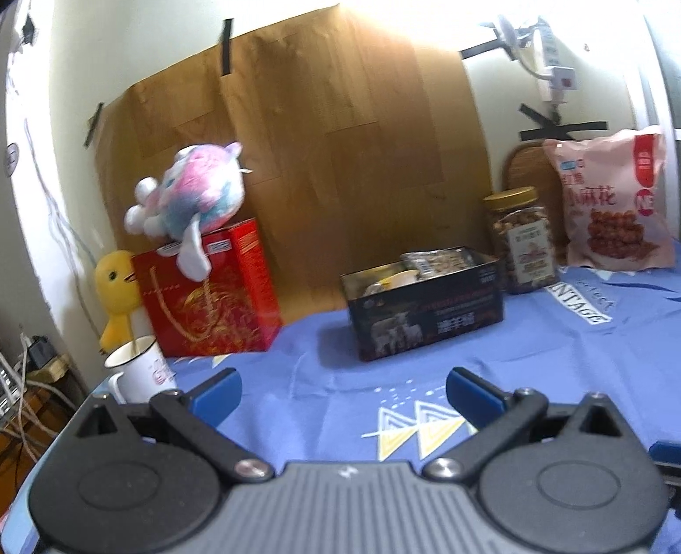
> Is the red gift box at <209, 292> nearer than 40 inches to the camera or not? (Y/N)
Y.
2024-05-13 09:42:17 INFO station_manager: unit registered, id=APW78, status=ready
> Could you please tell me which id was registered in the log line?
The id is APW78
> need distance the pink plush toy at <195, 195> to the black tin box at <428, 309>
Use inches. Round it. Digits only.
14
> Compute the depth of the yellow duck toy at <114, 292> in camera coordinates. Use inches. Round it. Digits only.
19
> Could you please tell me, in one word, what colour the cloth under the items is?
Blue
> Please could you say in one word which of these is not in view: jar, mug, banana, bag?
Banana
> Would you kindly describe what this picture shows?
A robot gripper faces a cloth-covered table holding a red box with a plush toy on top, a dark open box, a jar, a pink snack bag, a mug and a yellow duck toy.
